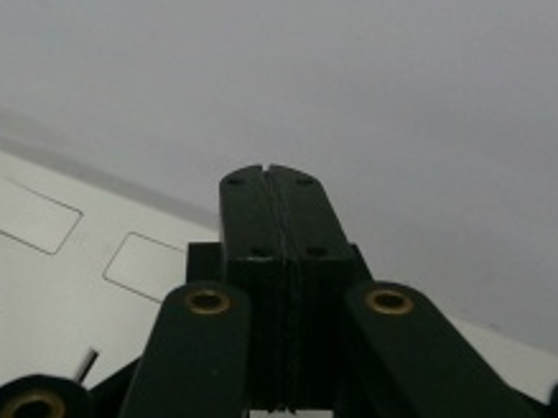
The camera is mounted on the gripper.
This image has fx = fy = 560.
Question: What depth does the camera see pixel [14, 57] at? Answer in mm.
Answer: 208

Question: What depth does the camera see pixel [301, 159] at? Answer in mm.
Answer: 179

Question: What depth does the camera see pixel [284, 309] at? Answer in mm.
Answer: 81

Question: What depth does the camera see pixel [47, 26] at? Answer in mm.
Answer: 218

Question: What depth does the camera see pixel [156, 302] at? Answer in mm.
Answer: 128

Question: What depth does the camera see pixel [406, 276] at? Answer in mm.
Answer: 158

